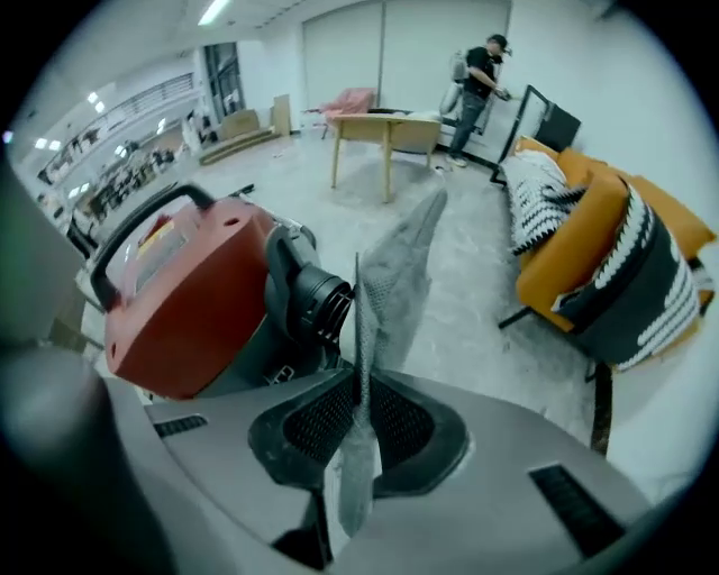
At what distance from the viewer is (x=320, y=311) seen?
0.370 ft

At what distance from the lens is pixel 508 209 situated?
3.318 feet

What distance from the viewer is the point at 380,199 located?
38.32 inches

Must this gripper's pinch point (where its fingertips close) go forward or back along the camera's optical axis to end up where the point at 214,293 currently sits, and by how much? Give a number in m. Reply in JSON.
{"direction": "back", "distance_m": 0.020}

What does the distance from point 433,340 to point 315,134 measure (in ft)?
13.493

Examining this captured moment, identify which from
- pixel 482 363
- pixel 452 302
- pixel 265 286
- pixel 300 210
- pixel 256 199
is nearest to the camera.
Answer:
pixel 265 286

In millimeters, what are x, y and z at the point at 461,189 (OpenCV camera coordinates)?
(827, -816, 1138)

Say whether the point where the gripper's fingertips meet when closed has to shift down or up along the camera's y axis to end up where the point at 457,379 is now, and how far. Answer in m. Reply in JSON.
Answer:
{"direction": "down", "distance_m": 0.206}

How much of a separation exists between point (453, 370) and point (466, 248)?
1.887 feet

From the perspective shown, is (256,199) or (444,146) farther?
(444,146)

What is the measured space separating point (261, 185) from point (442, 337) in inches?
65.00

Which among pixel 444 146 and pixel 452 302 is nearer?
pixel 452 302

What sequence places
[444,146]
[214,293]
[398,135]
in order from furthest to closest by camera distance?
1. [444,146]
2. [398,135]
3. [214,293]

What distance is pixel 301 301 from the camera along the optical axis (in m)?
0.116

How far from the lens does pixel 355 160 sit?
4.835ft

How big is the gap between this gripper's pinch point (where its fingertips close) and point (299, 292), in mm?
63

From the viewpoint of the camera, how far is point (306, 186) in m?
1.107

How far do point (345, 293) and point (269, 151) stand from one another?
328.0 cm

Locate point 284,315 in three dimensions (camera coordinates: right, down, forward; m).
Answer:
(-0.053, 0.018, 0.116)

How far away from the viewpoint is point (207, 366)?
0.289 feet

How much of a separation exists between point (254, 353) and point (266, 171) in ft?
6.628

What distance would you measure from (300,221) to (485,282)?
932 mm

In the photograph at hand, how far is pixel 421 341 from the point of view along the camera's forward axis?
492mm

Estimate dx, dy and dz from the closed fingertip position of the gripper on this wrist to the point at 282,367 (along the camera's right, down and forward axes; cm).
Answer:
(-6.2, 1.8, 3.4)

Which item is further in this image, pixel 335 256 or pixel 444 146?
pixel 444 146

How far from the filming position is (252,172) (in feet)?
4.809

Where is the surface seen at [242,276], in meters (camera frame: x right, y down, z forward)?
(-0.078, -0.009, 0.101)
